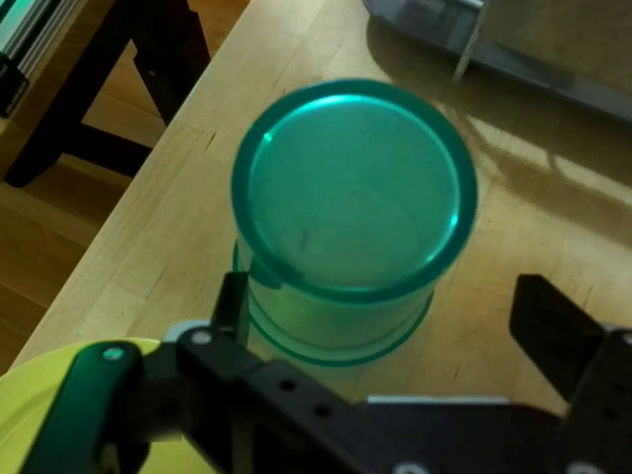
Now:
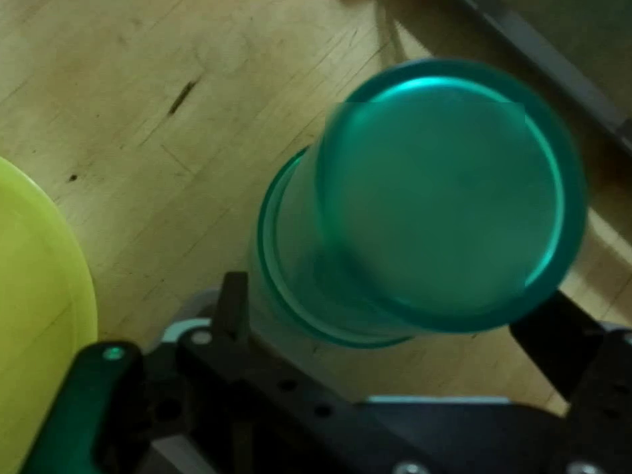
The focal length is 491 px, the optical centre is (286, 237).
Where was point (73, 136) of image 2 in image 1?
hidden
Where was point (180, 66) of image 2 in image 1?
hidden
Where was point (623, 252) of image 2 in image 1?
out of view
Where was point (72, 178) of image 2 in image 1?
hidden
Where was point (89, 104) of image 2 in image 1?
[225, 271]
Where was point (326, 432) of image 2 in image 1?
on the gripper
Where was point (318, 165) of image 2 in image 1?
moved
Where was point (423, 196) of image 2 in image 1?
moved
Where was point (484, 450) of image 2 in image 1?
on the gripper
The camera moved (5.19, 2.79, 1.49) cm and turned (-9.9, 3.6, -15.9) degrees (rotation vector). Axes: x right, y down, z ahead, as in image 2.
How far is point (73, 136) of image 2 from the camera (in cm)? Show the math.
In image 1: hidden, so can't triangulate
Depth by eye ≈ 24.2 cm
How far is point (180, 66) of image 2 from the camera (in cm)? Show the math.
In image 1: hidden, so can't triangulate
Depth by eye ≈ 25.3 cm
